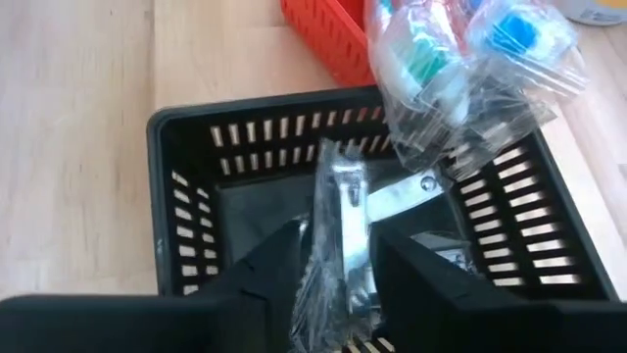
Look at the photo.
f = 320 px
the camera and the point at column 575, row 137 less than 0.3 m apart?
yes
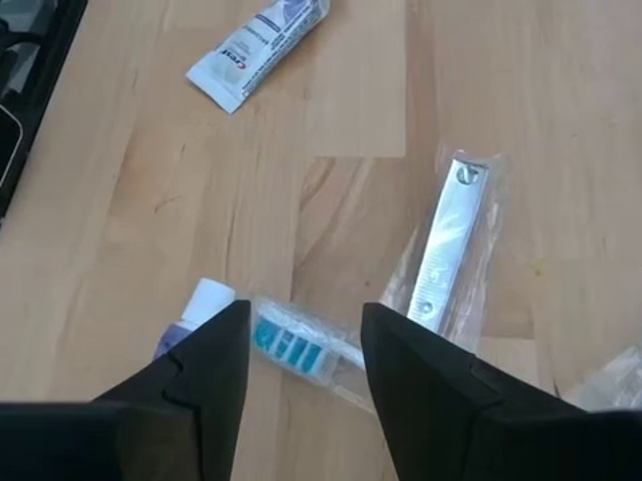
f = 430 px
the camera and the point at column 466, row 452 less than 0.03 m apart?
no
